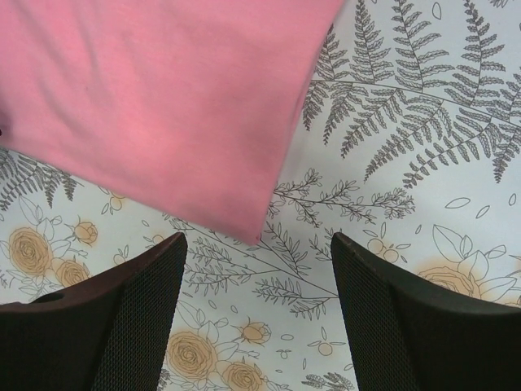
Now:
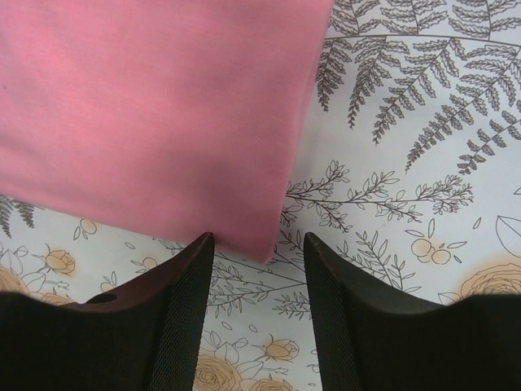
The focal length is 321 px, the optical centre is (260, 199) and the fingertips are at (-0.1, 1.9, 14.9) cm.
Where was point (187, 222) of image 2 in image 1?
[197, 204]
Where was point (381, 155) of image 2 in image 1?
[346, 168]
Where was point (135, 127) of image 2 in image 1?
[171, 124]
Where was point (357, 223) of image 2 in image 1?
[326, 220]
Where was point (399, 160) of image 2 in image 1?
[359, 172]
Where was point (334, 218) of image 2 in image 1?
[309, 215]
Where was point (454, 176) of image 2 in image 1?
[400, 189]
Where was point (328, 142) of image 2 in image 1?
[308, 154]
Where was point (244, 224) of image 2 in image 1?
[238, 211]
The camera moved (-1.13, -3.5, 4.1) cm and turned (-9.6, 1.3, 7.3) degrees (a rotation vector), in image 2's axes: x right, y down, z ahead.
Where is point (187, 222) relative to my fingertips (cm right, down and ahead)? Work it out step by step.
In image 1: (197, 204)
Lens distortion: small
Corrected for the turn = (197, 204) rotated by (9.6, -1.3, -7.3) degrees = (186, 158)
Parallax in y = 158 - 222 = -64 px
Pixels from centre = 158 - 199 = -41 px
Depth = (focal length * move down - pixels from centre * move ahead) / parallax = (321 * (-3.5) - (-41) * 4.1) / (-64) = (-1123.5 - (-168.1)) / (-64) = -955.4 / (-64) = 14.9 cm
Right of the camera = (x - centre x) * depth / focal length = (187 - 260) * 14.9 / 321 = -3.4 cm
Down from the camera = (y - centre y) * depth / focal length = (222 - 199) * 14.9 / 321 = 1.1 cm
Offset = (right, down, depth) - fingertips = (-3.4, 1.1, 14.9) - (-0.1, 1.9, 14.9) = (-3.3, -0.8, 0.0) cm
Is that point where the fingertips would close? maybe
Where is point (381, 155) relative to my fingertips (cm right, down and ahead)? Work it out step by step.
In image 1: (346, 168)
Lens distortion: small
Corrected for the turn = (346, 168) rotated by (9.6, -1.3, -7.3) degrees = (333, 102)
Parallax in y = 102 - 155 = -53 px
Pixels from centre = 102 - 199 = -97 px
Depth = (focal length * move down - pixels from centre * move ahead) / parallax = (321 * (-3.5) - (-97) * 4.1) / (-53) = (-1123.5 - (-397.7)) / (-53) = -725.8 / (-53) = 13.7 cm
Right of the camera = (x - centre x) * depth / focal length = (381 - 260) * 13.7 / 321 = 5.2 cm
Down from the camera = (y - centre y) * depth / focal length = (155 - 199) * 13.7 / 321 = -1.9 cm
Offset = (right, down, depth) - fingertips = (5.2, -1.9, 13.7) - (-0.1, 1.9, 14.9) = (5.3, -3.8, -1.2) cm
Is that point where the fingertips would close? no
